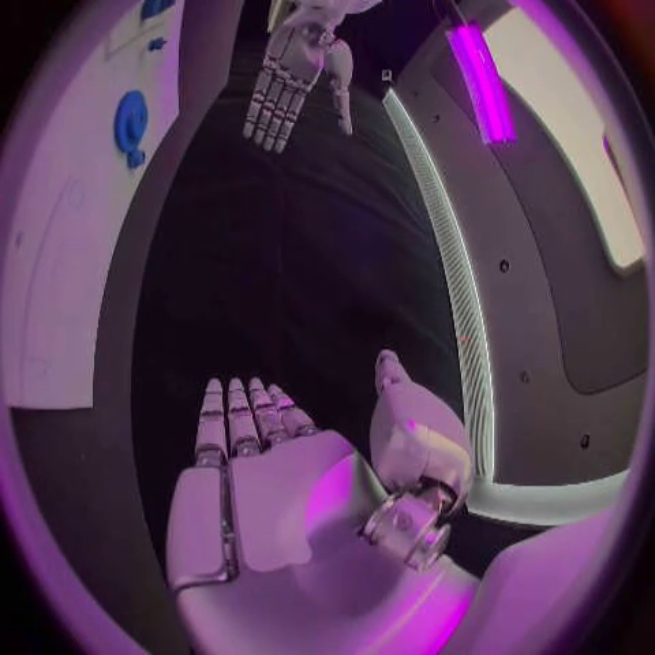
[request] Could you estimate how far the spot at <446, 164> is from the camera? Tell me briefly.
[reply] About 1.42 m from the camera.
